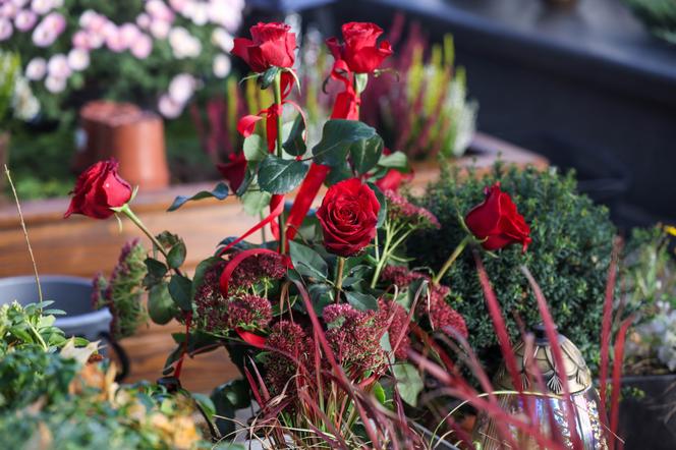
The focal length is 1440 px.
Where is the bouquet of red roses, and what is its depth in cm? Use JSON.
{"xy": [315, 263], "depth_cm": 130.3}
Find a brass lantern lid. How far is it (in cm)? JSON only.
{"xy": [547, 367], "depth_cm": 129.2}
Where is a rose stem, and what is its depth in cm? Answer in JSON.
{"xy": [280, 155], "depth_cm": 129.4}
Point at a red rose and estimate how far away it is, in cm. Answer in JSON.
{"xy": [348, 217], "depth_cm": 122.7}
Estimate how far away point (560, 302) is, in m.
1.445
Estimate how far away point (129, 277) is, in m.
1.426
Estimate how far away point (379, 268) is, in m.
1.342
